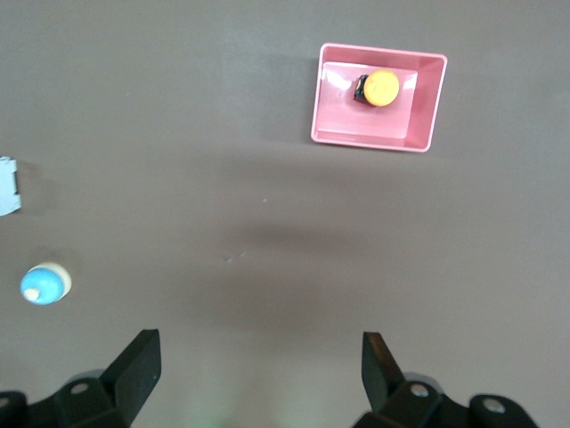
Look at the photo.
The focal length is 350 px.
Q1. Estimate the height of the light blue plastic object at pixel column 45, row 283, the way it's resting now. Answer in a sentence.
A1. As it sits, the light blue plastic object at pixel column 45, row 283 is 40 mm tall.

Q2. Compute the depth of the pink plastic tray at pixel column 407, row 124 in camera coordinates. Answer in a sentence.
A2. The distance from the camera to the pink plastic tray at pixel column 407, row 124 is 473 mm.

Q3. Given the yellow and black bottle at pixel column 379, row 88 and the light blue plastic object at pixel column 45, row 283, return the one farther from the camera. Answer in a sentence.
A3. Out of the yellow and black bottle at pixel column 379, row 88 and the light blue plastic object at pixel column 45, row 283, the one further from the camera is the light blue plastic object.

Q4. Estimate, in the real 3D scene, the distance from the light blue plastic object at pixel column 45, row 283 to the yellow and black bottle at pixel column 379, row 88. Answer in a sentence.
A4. In the real scene, the light blue plastic object at pixel column 45, row 283 and the yellow and black bottle at pixel column 379, row 88 are separated by 543 mm, point to point.

